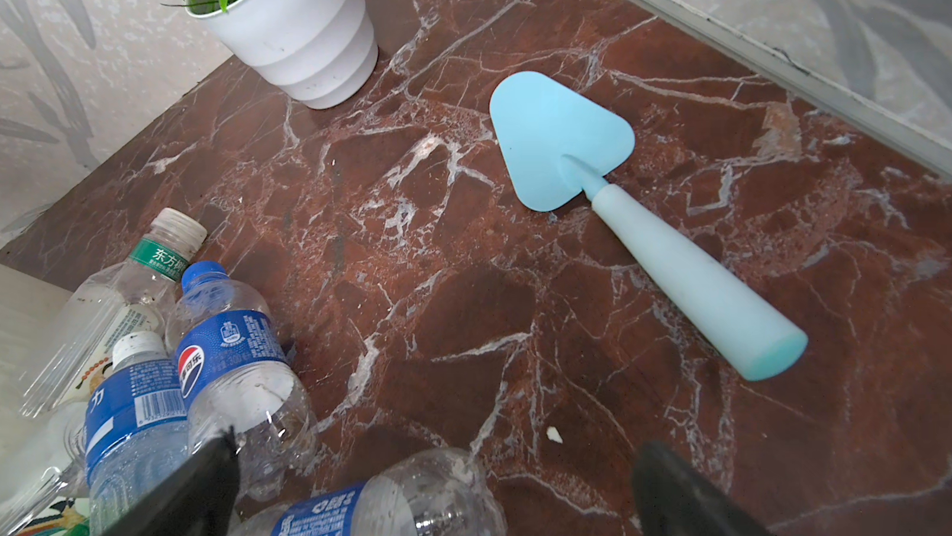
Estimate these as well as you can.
Question: Would the white flowerpot be close enough for the gripper fingertips to reach if they can move at most 57 cm in a straight line? (yes/no)
Answer: yes

Question: Looking at this image, if the gripper moves 30 cm forward, will the fingertips travel beyond the blue trowel? (yes/no)
Answer: yes

Question: Which vertical direction in the image takes the gripper toward the blue trowel, down or up?
Answer: up

Question: The blue trowel: which way does the white flowerpot have to move to get there, right or left?
Answer: right

Question: In the picture, is the blue trowel further left or further right than the blue-labelled bottle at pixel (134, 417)?
Answer: right

Question: Taking the blue-labelled bottle as the starting point, is the white flowerpot up or down in the frame?
Answer: up

